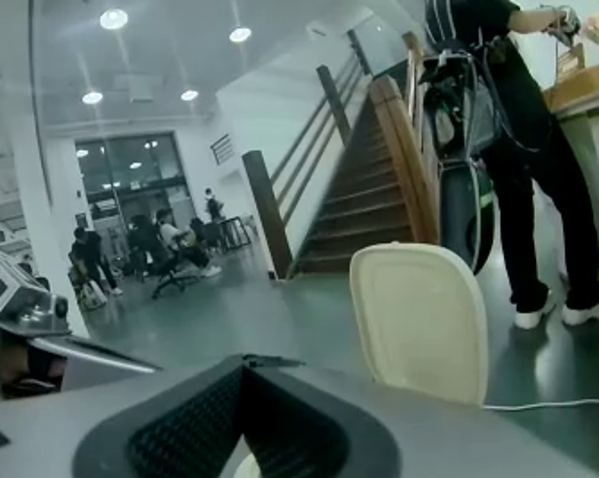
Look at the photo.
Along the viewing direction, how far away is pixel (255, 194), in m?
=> 2.649 m from the camera.
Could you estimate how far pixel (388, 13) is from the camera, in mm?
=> Roughly 2595 mm.
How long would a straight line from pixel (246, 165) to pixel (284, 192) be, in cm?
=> Roughly 50.2 cm.
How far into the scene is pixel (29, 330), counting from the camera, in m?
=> The camera is 0.143 m from pixel (29, 330).
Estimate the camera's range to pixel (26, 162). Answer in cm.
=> I'd estimate 168.1 cm.
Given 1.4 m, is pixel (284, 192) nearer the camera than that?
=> no
